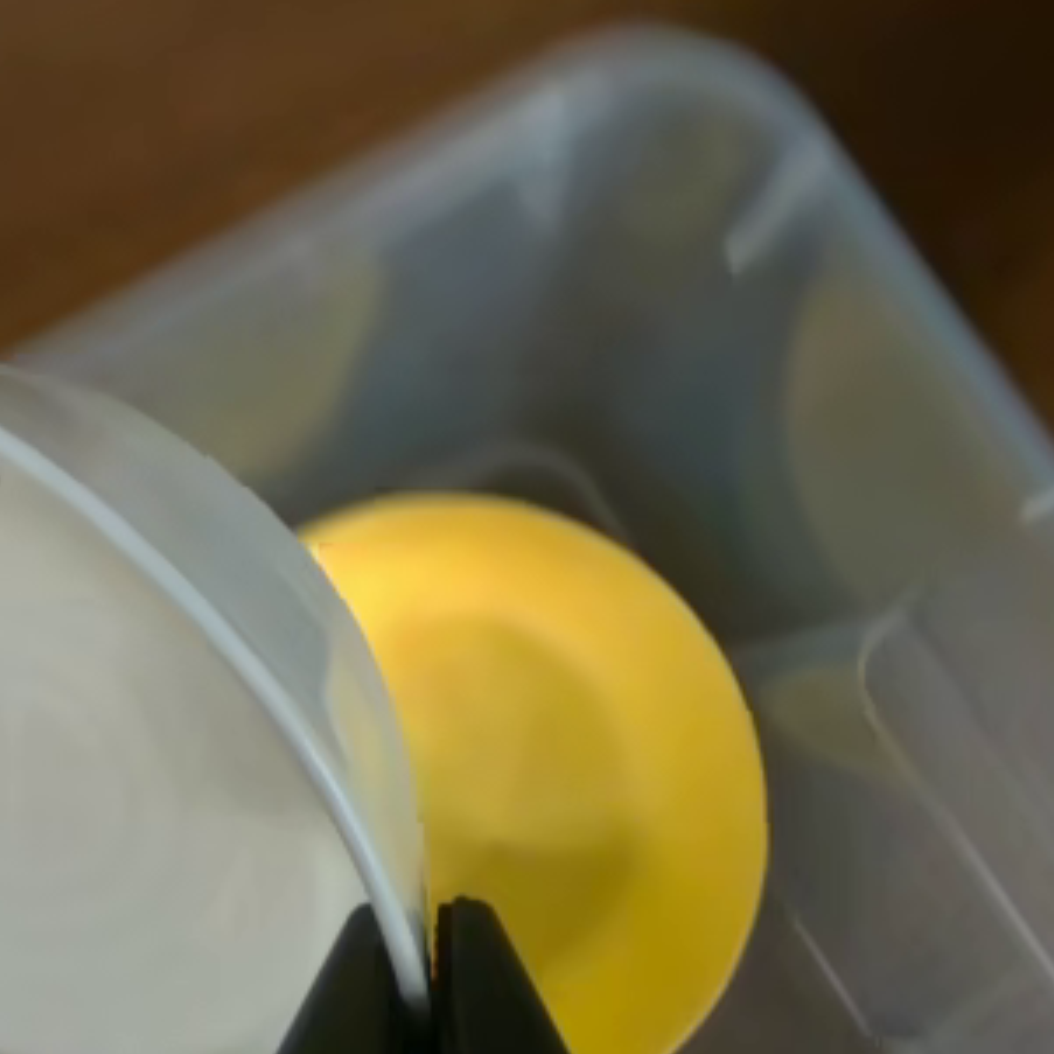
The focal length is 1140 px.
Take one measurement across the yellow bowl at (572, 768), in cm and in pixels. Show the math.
Real size ≈ 11.5 cm
Opposite edges: (482, 494), (676, 1050)
Size in pixels = √((676 - 482)² + (1050 - 494)²) = 589 px
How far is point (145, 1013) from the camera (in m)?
0.133
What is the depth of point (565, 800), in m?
0.251
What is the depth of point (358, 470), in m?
0.261
